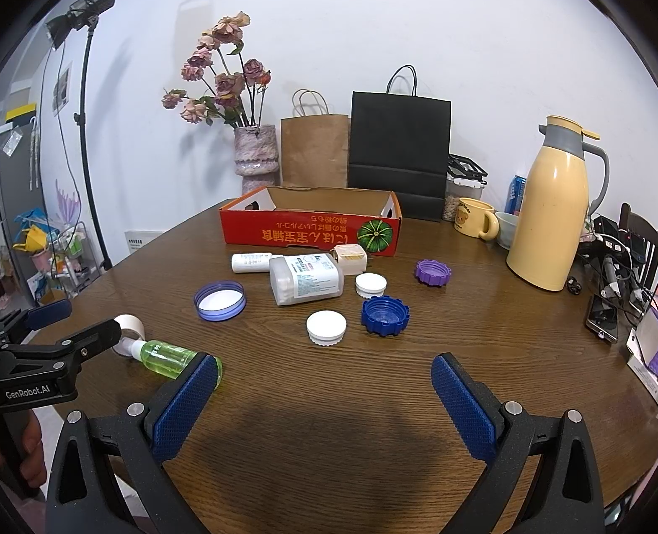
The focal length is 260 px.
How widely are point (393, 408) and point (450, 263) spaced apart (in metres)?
0.31

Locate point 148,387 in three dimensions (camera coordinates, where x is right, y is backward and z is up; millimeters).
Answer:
(-175, -184, -115)

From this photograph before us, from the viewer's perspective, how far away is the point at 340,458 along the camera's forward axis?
0.15 m

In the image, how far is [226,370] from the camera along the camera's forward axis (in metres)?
0.22

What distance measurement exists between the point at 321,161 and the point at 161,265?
486 mm

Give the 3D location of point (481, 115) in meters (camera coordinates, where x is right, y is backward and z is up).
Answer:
(0.443, -0.554, 0.446)

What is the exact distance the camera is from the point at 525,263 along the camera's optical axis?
1.196 ft

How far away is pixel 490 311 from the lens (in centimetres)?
30.0

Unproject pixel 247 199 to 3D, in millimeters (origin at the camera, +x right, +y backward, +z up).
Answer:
(-181, -540, 151)

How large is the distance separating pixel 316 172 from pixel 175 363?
0.62m

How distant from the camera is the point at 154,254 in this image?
17.59 inches

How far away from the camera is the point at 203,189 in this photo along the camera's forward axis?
2.827 feet

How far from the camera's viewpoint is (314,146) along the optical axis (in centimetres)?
66.0

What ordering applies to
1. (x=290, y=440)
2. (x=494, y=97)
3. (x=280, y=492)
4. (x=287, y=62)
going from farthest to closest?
(x=287, y=62), (x=494, y=97), (x=290, y=440), (x=280, y=492)

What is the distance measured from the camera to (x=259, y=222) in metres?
0.44

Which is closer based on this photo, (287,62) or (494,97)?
(494,97)

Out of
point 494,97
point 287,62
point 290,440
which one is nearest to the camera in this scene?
point 290,440

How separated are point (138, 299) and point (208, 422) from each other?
0.826ft

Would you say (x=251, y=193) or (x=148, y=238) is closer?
(x=251, y=193)

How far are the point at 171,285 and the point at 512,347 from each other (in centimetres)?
47.8

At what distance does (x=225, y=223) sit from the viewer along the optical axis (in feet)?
1.49

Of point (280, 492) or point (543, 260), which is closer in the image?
point (280, 492)

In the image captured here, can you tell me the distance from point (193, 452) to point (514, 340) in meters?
0.35
